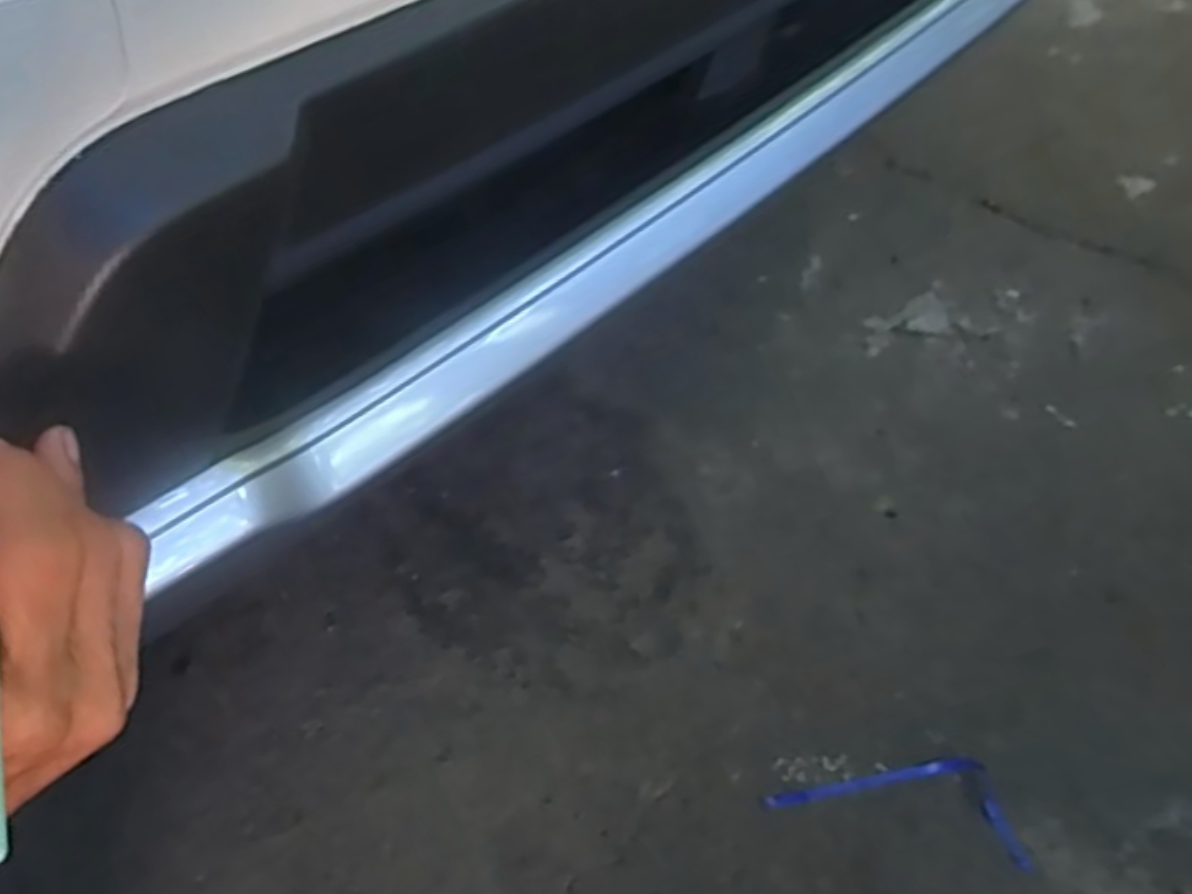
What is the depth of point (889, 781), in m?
0.706
